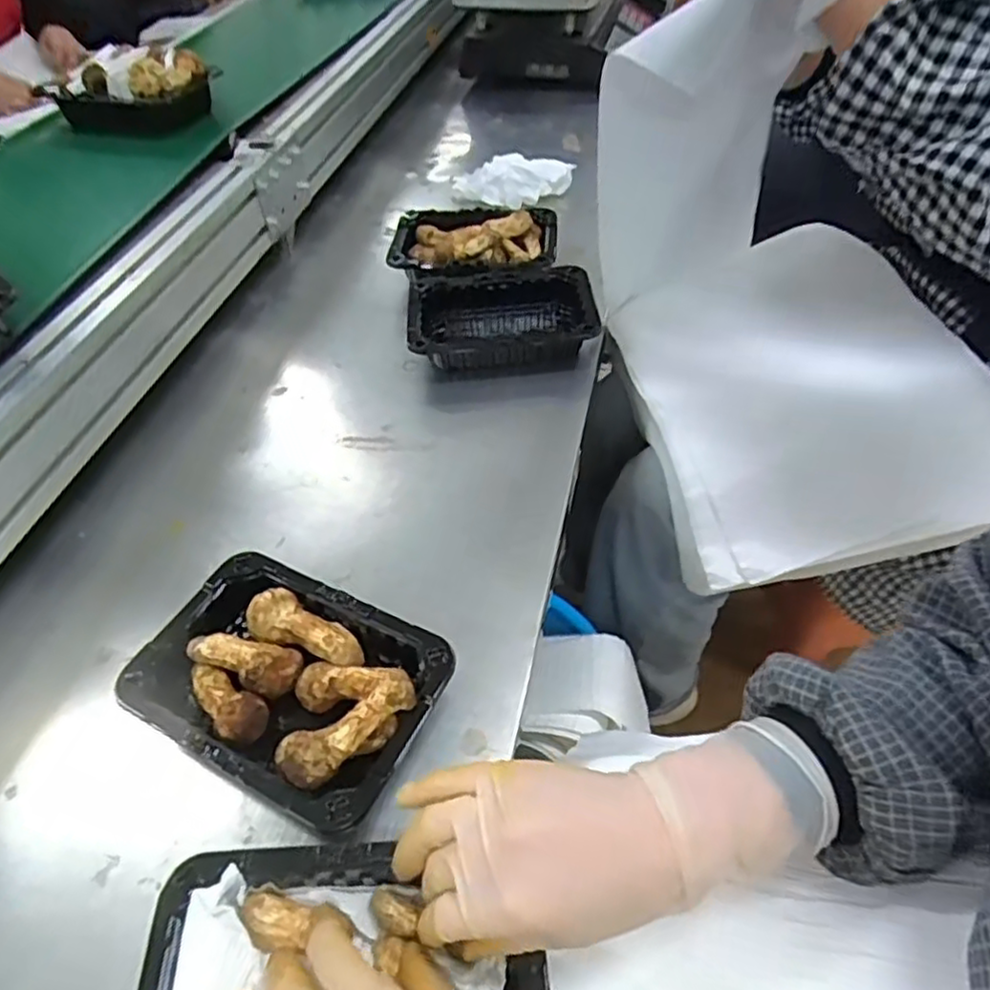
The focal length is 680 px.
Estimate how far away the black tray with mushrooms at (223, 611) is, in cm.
43.1
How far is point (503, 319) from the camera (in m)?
0.688
